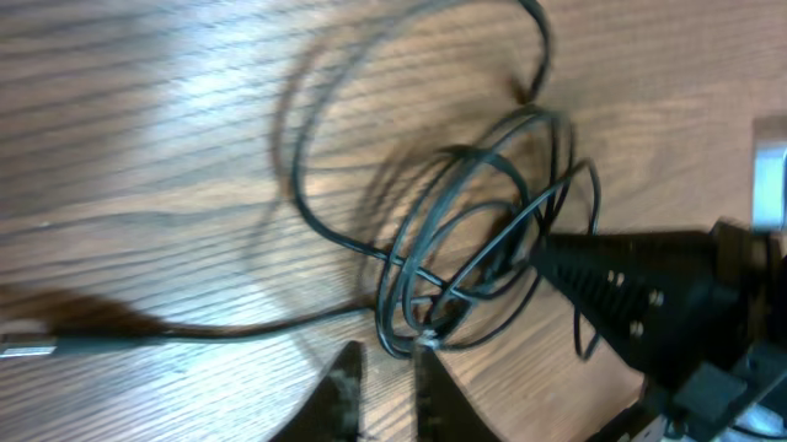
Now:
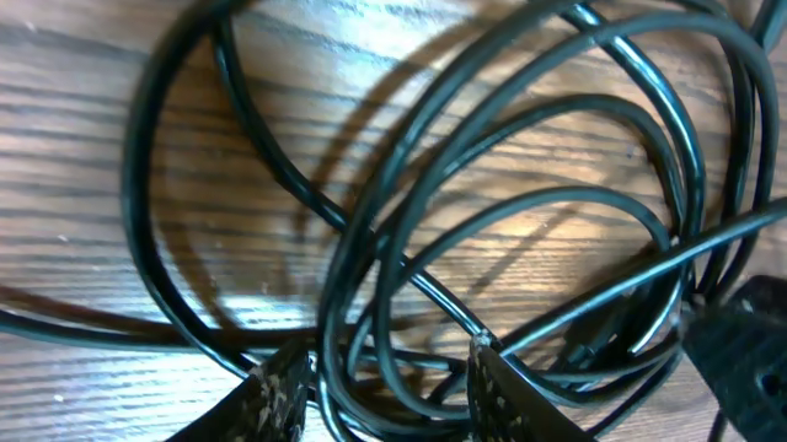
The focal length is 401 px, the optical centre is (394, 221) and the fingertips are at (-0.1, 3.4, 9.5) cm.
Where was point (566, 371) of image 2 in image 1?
[486, 286]
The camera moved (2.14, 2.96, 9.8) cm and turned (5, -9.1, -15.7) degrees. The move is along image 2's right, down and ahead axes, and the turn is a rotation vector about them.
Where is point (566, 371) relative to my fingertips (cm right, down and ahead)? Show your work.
Match in image 1: (486, 286)
Lens distortion: small
With the camera's turn undone = (486, 286) rotated by (-5, 9.1, 15.7) degrees = (530, 360)
Disparity in x = 530 - 566 = -36 px
Pixels from centre = 530 - 394 = 136 px
Depth = (focal length * move right - pixels from centre * move ahead) / disparity = (401 * 2.14 - 136 * 9.8) / (-36) = (858.14 - 1332.8) / (-36) = -474.66 / (-36) = 13.2 cm
Right of the camera = (x - centre x) * depth / focal length = (566 - 394) * 13.2 / 401 = 5.7 cm
Down from the camera = (y - centre y) * depth / focal length = (371 - 221) * 13.2 / 401 = 4.9 cm
From the fingertips = (right, down, depth) - fingertips = (5.7, 4.9, 13.2) - (-0.1, 3.4, 9.5) = (5.8, 1.5, 3.7) cm
Between the fingers? no
